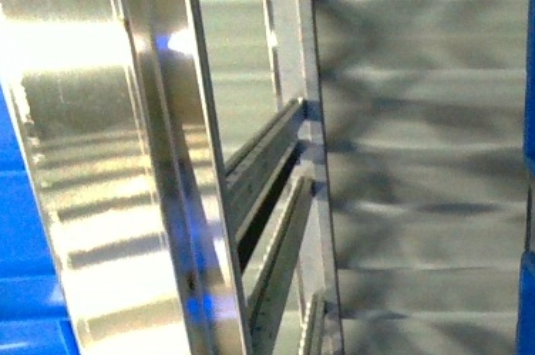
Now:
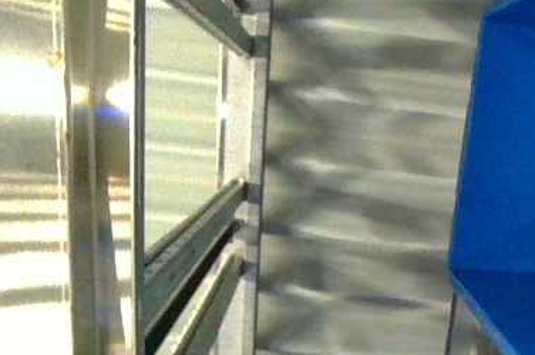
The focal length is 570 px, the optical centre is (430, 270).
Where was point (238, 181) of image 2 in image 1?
[297, 99]
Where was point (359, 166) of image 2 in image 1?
[416, 69]
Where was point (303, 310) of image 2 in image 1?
[377, 225]
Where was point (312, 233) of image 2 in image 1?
[376, 146]
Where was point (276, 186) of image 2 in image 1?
[334, 102]
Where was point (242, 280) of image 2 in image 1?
[315, 200]
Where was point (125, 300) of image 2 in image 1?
[213, 199]
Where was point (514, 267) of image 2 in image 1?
out of view
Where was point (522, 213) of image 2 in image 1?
out of view
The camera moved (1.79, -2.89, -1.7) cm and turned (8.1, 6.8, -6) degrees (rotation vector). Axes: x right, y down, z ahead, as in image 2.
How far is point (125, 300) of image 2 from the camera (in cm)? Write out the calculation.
Match in image 1: (213, 199)
Lens distortion: small
With the camera's turn undone = (213, 199) rotated by (-8.1, -6.8, 6) degrees = (139, 251)
Disparity in y = 251 − 300 = -49 px
Pixels from centre = 251 − 270 = -19 px
Depth = (focal length × move down − pixels from centre × move ahead) ÷ disparity = (570 × (-2.89) − (-19) × (-1.7)) ÷ (-49) = (-1647.3 − 32.3) ÷ (-49) = -1679.6 ÷ (-49) = 34.3 cm
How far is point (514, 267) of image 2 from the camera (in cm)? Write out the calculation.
Match in image 1: out of view, so can't triangulate
Estimated depth ≈ 72.4 cm
